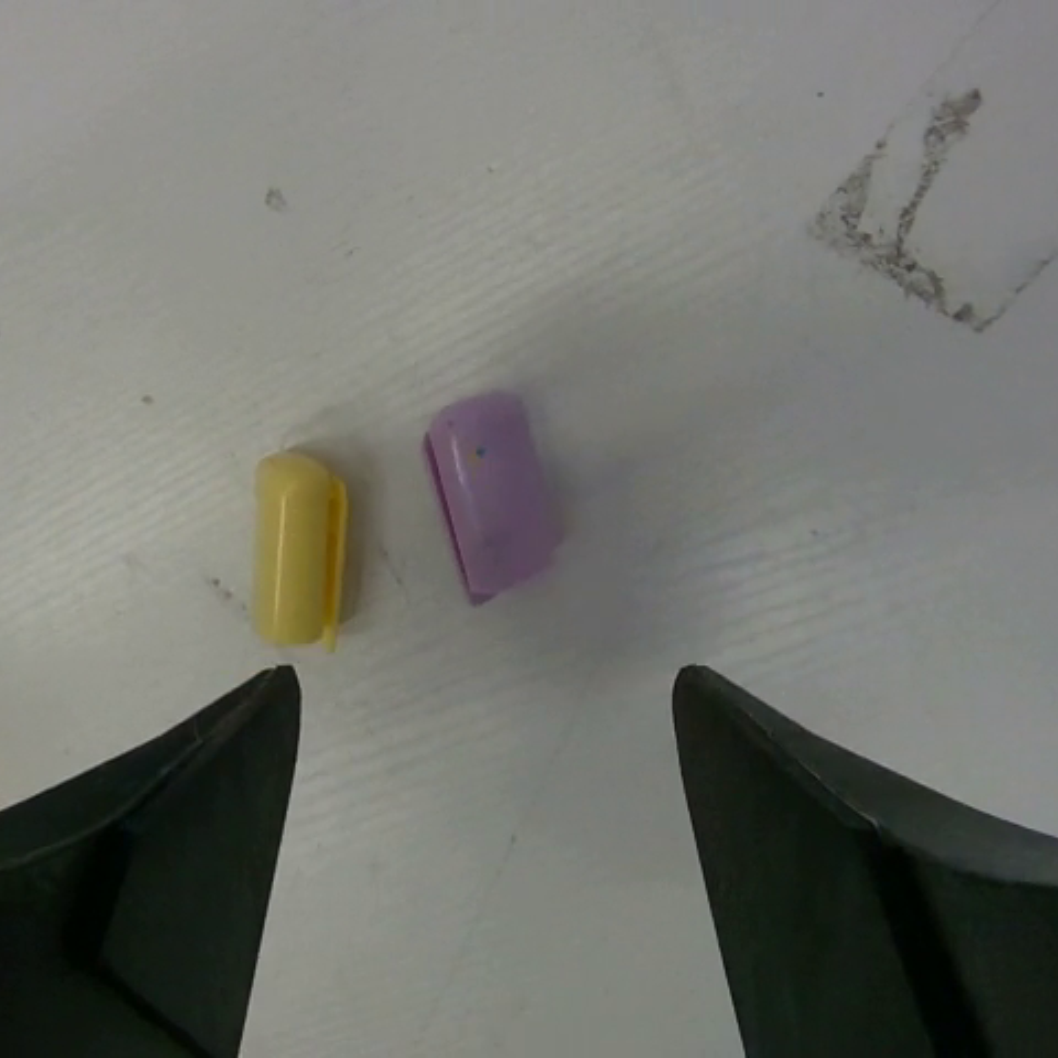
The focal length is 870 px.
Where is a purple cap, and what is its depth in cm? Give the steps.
Location: (494, 494)
Edges: (468, 397), (522, 581)
Size in the image = √((522 - 468)² + (581 - 397)²) = 192 px
Physical size ≈ 4.1 cm
Depth = focal length · physical size / size in the image = 870 · 4.1 / 192 = 18.6 cm
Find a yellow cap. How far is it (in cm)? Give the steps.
Location: (300, 547)
Edges: (297, 643), (304, 454)
Size in the image = √((304 - 297)² + (643 - 454)²) = 189 px
Physical size ≈ 4.1 cm
Depth = focal length · physical size / size in the image = 870 · 4.1 / 189 = 18.9 cm
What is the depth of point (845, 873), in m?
0.08
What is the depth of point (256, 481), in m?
0.19
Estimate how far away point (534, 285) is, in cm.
18.9
